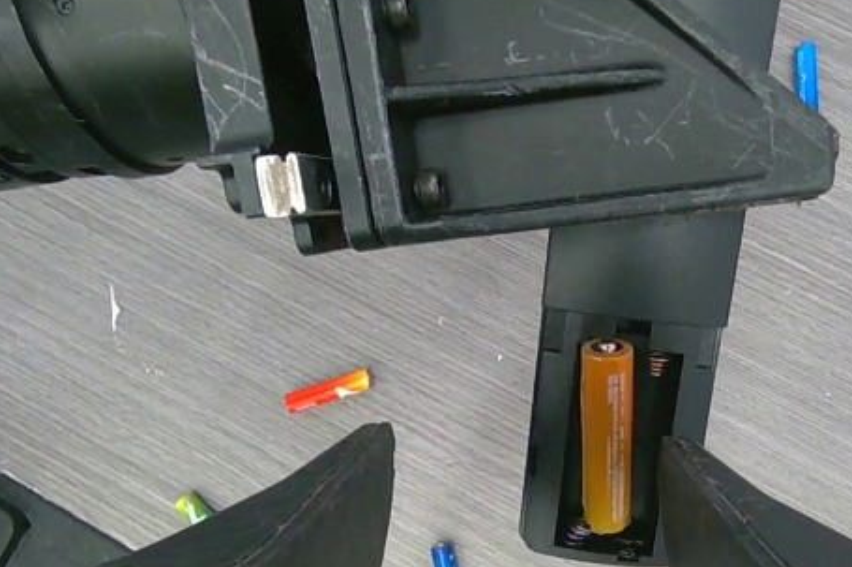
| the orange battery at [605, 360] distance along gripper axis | 1.0 centimetres. |
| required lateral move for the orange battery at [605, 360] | Right. |
